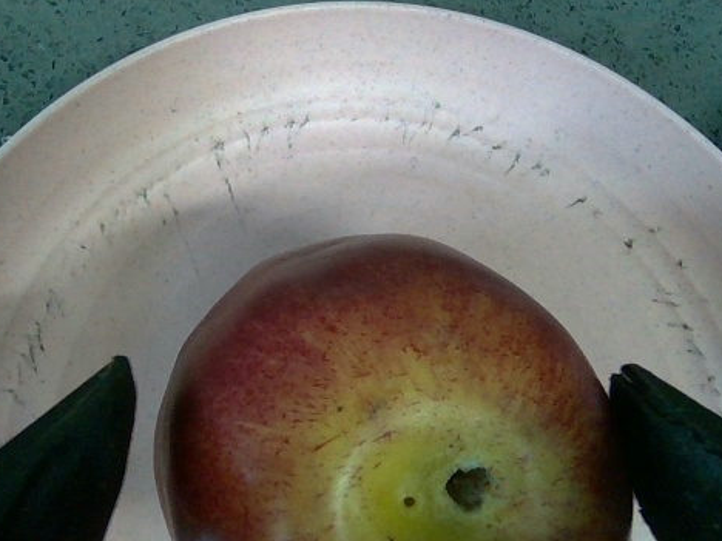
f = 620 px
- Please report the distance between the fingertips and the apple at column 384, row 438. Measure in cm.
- About 2.2 centimetres
